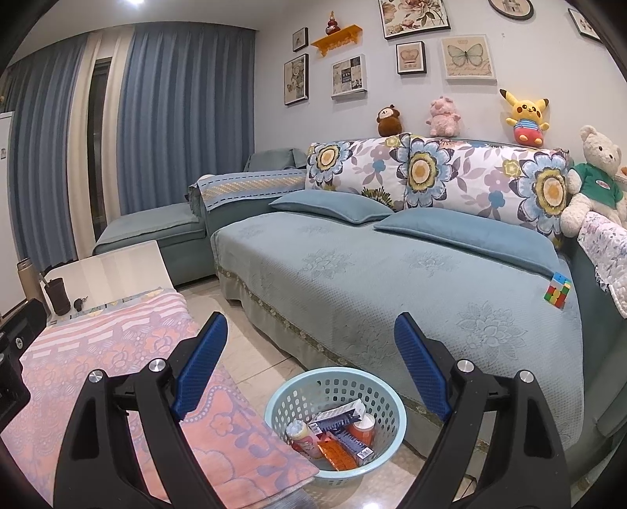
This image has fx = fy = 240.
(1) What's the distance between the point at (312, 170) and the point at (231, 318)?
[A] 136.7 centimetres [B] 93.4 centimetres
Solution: B
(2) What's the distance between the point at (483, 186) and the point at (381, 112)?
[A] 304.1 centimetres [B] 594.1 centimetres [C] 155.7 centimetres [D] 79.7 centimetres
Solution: D
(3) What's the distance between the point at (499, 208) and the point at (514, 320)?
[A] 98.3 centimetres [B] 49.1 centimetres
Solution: B
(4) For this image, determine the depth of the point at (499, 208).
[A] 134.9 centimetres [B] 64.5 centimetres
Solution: B
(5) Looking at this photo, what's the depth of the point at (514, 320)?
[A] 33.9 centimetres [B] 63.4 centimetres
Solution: A
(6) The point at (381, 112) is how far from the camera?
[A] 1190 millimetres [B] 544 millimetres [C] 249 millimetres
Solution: A
